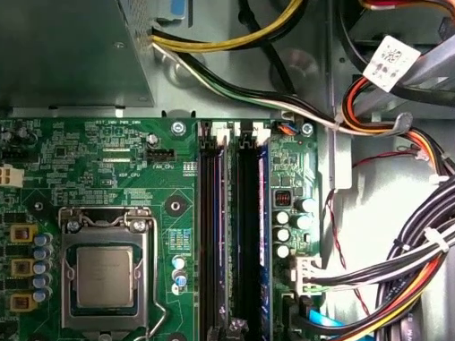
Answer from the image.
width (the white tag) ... 0.5 in
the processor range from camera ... 7.4 in
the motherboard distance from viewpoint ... 7.7 in
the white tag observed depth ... 5.1 in
